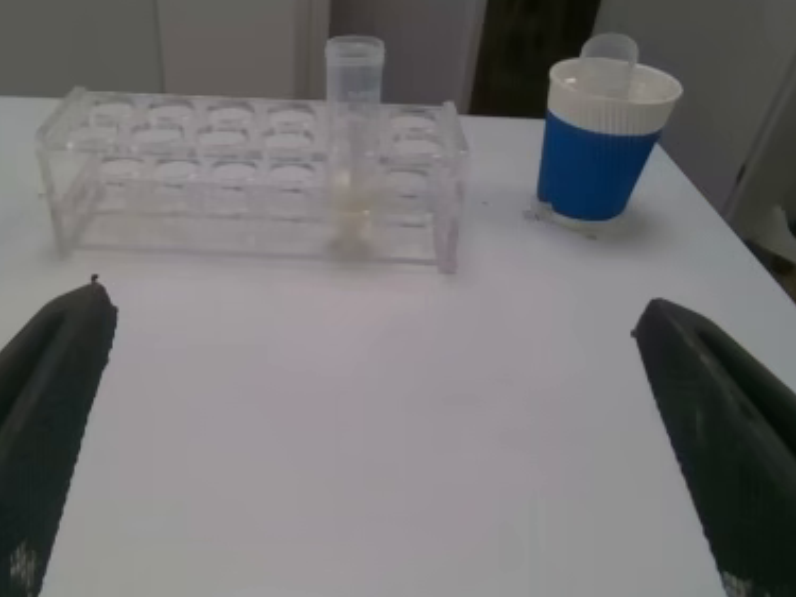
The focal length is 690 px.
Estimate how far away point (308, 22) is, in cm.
104.6
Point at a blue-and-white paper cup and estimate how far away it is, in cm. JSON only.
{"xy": [603, 128], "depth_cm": 40.9}
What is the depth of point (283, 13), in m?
1.046
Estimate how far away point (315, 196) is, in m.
0.384
